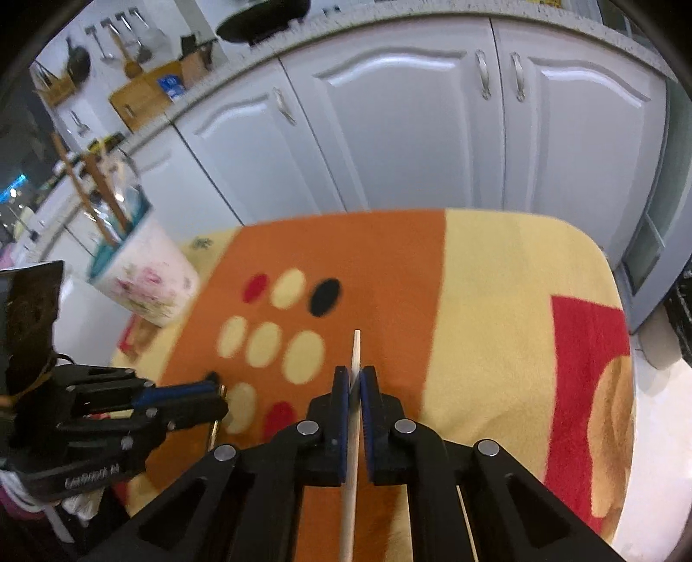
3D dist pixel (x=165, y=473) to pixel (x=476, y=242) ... 33.7 cm
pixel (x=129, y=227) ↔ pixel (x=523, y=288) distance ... 34.6 cm
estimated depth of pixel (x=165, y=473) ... 16.2 cm
